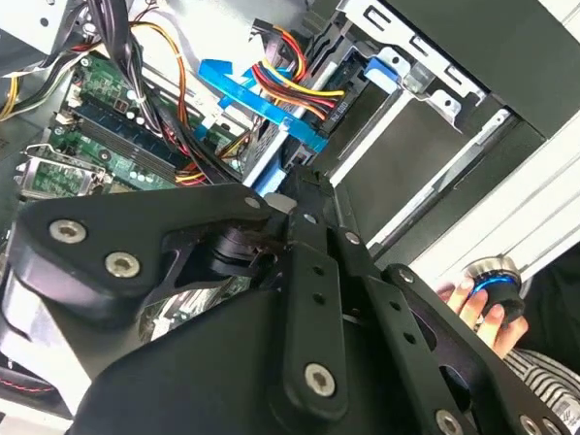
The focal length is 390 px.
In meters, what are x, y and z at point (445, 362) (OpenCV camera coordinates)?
(0.041, 0.039, 0.103)

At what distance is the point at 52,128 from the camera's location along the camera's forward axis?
34.1 cm

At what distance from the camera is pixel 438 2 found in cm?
15.5

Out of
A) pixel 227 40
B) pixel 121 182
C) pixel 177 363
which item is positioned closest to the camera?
pixel 177 363

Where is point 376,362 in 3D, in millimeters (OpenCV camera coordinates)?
(18, 31, 83)

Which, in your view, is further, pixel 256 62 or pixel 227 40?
pixel 227 40

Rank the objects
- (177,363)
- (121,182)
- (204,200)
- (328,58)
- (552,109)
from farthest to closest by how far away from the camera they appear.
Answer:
(121,182) > (328,58) > (552,109) > (204,200) > (177,363)

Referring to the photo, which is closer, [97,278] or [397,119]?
[97,278]

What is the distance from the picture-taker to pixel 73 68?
1.018 feet

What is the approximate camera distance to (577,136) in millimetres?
378

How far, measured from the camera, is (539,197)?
41.6 cm

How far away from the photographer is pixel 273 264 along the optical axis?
4.15 inches

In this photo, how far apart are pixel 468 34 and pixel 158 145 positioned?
25.9 centimetres

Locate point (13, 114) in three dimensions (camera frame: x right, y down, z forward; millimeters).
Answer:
(-240, -90, 323)

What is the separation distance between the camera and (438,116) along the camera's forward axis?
0.865ft

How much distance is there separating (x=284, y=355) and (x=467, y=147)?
0.171 m

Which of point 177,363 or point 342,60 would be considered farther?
point 342,60

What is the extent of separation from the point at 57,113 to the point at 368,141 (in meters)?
0.291

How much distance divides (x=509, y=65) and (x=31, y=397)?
0.411 m

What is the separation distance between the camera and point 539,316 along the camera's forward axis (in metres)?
0.768

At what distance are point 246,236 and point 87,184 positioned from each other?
12.52 inches

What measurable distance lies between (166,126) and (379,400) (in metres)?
0.264

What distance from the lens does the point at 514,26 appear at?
16.0 centimetres
